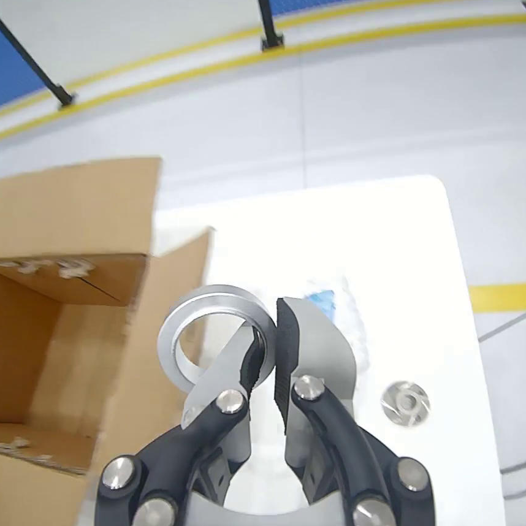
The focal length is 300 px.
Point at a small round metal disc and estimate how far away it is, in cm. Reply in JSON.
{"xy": [404, 404], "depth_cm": 37.3}
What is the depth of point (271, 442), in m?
0.397
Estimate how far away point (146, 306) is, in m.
0.302
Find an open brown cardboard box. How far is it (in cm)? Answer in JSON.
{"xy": [5, 350], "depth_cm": 45.1}
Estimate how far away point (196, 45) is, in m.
1.698
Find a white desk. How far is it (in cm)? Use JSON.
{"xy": [416, 240], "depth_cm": 43.9}
